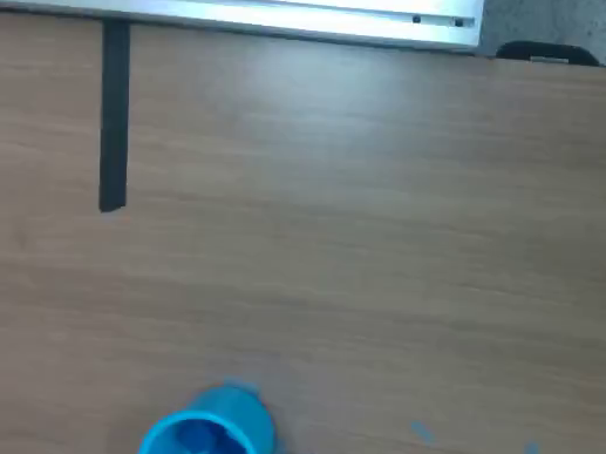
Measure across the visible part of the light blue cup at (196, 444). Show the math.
Real size ~ 10.7 cm
Opposite edges: (142, 444), (274, 444)
Size in pixels = 274 - 142 = 132 px
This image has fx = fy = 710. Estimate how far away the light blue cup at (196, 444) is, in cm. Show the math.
Distance = focal length * real size / size in pixels = 710 * 10.7 / 132 = 57.6 cm
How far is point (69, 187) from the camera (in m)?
0.61
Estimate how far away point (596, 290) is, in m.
0.57
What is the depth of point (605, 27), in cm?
118.3
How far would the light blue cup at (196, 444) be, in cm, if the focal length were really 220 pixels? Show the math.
Distance = focal length * real size / size in pixels = 220 * 10.7 / 132 = 17.8 cm
